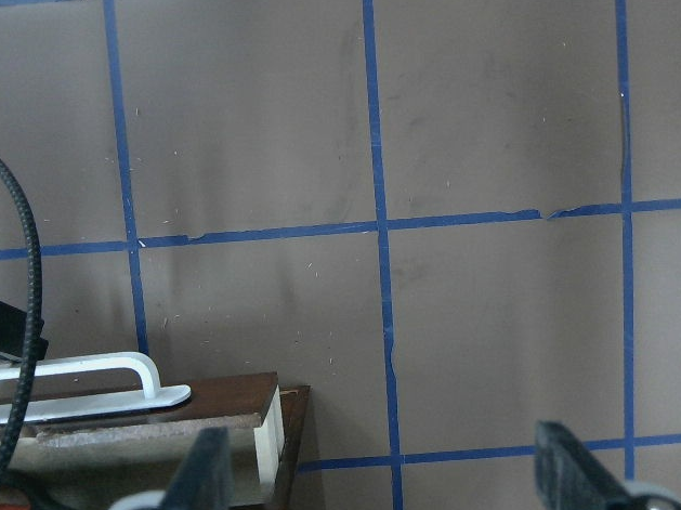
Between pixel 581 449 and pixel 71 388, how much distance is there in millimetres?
508

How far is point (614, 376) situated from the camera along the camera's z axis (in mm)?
504

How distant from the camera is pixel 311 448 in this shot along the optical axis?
1.674 feet

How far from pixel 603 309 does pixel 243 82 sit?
41.4 centimetres

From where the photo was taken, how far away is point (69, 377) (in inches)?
19.74

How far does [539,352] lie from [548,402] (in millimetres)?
53

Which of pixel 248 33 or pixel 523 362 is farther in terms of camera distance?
pixel 523 362

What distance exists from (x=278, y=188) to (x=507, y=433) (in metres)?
0.336

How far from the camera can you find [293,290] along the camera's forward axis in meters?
0.494

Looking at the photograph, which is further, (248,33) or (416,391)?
(416,391)

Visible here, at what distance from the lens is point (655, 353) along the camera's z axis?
501 mm

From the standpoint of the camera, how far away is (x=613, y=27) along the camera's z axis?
1.542 feet

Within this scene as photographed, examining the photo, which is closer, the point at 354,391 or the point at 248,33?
the point at 248,33

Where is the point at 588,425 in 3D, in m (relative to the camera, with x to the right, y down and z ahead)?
(0.252, 0.173, 0.509)

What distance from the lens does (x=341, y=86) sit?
475 mm

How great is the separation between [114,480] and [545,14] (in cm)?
54.1

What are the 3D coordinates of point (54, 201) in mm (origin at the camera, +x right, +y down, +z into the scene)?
(-276, -51, 485)

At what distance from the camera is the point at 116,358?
374mm

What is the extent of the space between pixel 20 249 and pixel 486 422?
1.619 ft

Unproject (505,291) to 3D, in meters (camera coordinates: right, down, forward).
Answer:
(0.162, 0.036, 0.495)

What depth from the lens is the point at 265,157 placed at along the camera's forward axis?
1.580 ft
